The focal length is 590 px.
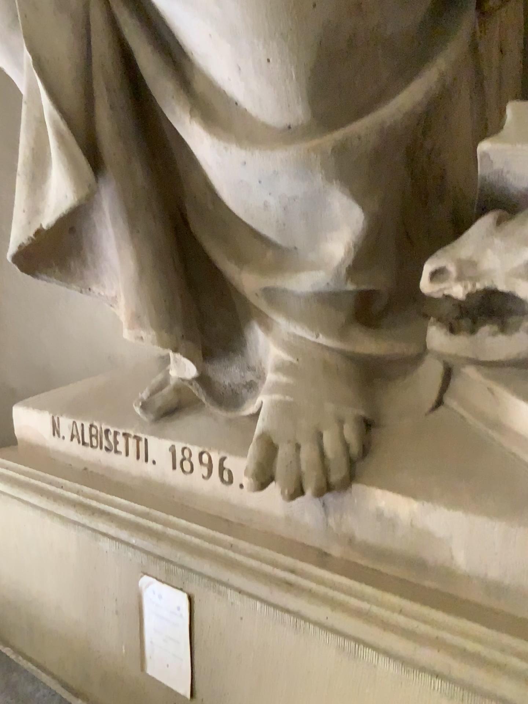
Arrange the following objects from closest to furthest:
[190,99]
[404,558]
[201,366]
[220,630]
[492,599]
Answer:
[492,599] → [404,558] → [190,99] → [220,630] → [201,366]

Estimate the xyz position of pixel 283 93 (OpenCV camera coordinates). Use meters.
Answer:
(0.03, -0.37, 0.85)

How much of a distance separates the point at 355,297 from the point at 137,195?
1.41 ft

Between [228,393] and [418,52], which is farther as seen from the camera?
[228,393]

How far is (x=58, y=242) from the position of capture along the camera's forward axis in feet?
3.74

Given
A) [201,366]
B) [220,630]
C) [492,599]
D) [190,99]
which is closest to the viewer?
[492,599]

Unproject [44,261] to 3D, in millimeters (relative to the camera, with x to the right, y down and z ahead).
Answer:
(-438, -176, 1167)

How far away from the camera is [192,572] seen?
1083 millimetres

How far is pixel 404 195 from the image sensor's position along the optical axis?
3.80 feet

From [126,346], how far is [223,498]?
4.58 feet

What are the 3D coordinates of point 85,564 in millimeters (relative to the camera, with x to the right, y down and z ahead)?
(-399, 474, 1308)

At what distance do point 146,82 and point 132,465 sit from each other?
78 cm

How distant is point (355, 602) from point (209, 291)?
0.66 meters

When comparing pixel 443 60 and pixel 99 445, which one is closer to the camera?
pixel 443 60

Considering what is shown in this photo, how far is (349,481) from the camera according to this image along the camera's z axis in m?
0.96

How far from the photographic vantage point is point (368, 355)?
1063 mm

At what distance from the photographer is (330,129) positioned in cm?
90

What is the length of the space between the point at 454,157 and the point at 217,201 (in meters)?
0.50

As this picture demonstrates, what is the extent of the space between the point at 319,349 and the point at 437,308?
244mm

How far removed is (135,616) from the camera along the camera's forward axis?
1.20m

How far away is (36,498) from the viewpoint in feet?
4.70

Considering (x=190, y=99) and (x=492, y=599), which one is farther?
(x=190, y=99)

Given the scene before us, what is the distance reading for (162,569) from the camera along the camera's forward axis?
1.14 meters
